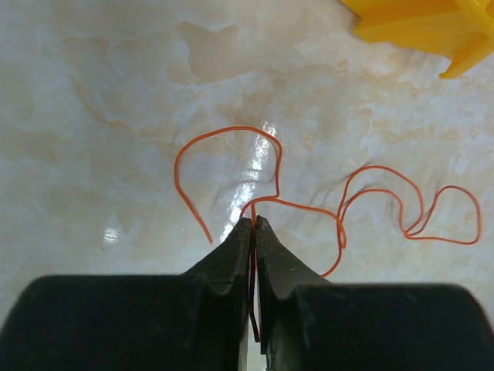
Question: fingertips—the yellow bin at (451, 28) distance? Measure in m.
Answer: 0.128 metres in a straight line.

